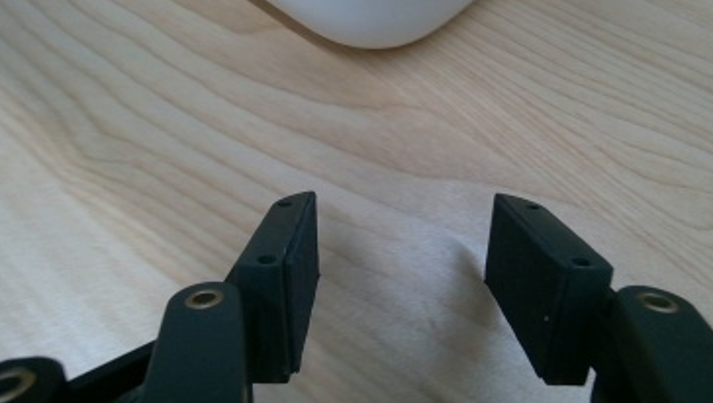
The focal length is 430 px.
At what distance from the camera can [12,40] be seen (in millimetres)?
142

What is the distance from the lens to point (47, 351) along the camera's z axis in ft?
0.33

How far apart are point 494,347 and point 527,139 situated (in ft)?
0.21

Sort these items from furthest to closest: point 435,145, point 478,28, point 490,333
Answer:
point 478,28
point 435,145
point 490,333

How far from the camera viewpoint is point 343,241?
11.4 centimetres

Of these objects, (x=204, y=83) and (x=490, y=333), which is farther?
(x=204, y=83)

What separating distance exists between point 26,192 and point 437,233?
0.11 metres

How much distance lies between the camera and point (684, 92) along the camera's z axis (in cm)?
14.0

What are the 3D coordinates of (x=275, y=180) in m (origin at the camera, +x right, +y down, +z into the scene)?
(-0.023, -0.006, 0.121)

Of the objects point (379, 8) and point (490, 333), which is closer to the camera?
point (490, 333)

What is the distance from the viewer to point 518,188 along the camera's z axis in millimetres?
122

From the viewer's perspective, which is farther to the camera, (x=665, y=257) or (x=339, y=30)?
(x=339, y=30)

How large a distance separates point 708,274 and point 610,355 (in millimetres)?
72

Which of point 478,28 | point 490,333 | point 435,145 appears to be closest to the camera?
point 490,333

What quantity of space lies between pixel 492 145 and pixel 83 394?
11.4 centimetres

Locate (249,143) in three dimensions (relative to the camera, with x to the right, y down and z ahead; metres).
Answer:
(-0.031, -0.017, 0.127)

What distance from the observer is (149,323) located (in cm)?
10.3

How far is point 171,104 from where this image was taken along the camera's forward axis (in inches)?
5.20

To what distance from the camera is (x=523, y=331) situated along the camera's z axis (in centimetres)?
8.2

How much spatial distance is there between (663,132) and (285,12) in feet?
0.43

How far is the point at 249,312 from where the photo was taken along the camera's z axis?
0.07 meters

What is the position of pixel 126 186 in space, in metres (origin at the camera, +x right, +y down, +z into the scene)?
(-0.064, -0.004, 0.119)

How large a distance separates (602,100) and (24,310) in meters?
0.17
